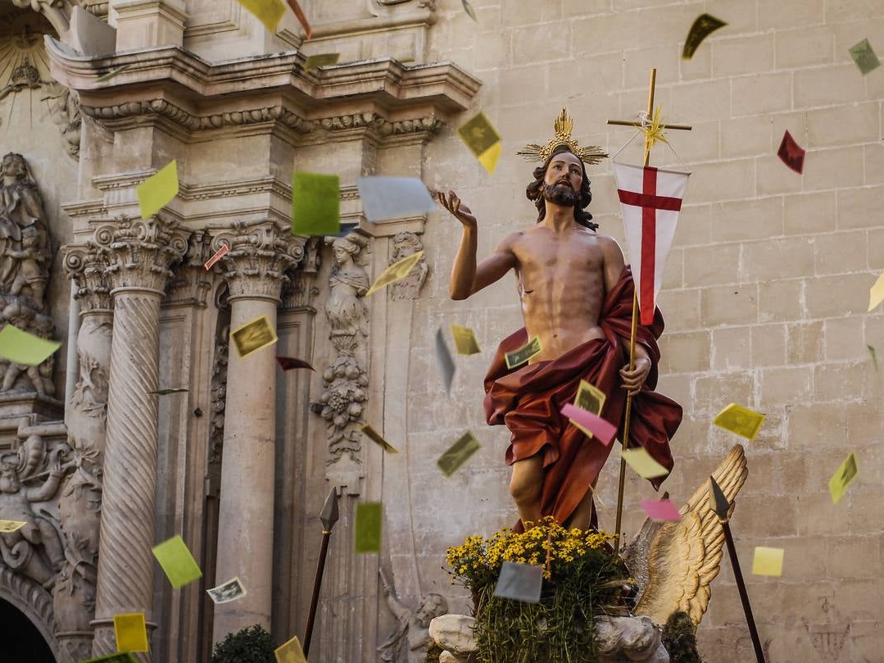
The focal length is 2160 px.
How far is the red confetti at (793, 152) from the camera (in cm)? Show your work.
Endpoints: (786, 130), (801, 173)
Real span ≈ 31.1 cm
Apparent span = √((801 - 786)² + (173 - 130)²) = 46 px
Depth = focal length · real span / apparent span = 2160 · 31.1 / 46 = 1460.3 cm
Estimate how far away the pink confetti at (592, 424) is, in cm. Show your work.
Endpoints: (563, 407), (613, 439)
Real span ≈ 30.0 cm
Apparent span = √((613 - 563)² + (439 - 407)²) = 59 px
Depth = focal length · real span / apparent span = 2160 · 30.0 / 59 = 1098.3 cm
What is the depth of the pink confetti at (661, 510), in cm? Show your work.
Endpoints: (645, 513), (678, 509)
Real span ≈ 17.7 cm
Apparent span = √((678 - 645)² + (513 - 509)²) = 33 px
Depth = focal length · real span / apparent span = 2160 · 17.7 / 33 = 1158.5 cm
